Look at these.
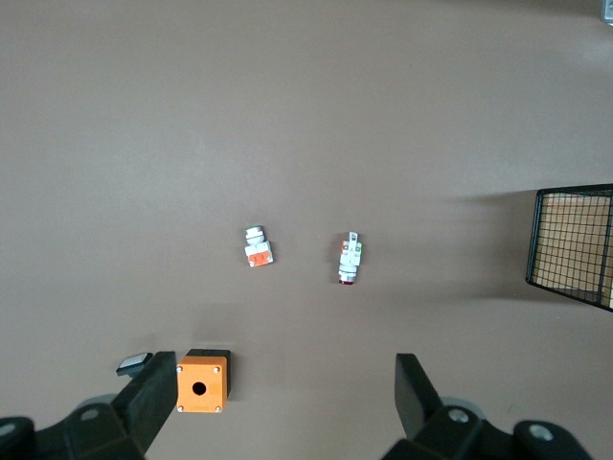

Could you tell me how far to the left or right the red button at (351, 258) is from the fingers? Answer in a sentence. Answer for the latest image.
The left/right gap between the gripper fingers and the red button at (351, 258) measures 7.4 cm right.
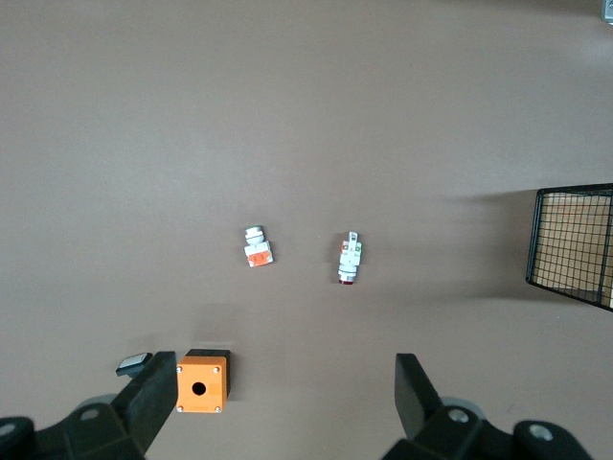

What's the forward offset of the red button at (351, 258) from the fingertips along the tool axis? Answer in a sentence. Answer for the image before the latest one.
The along-axis distance from the fingertips to the red button at (351, 258) works out to 41.7 cm.
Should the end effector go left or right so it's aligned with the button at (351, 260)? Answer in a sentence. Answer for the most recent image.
Aligning the TCP with the button at (351, 260) requires a shift to the right.
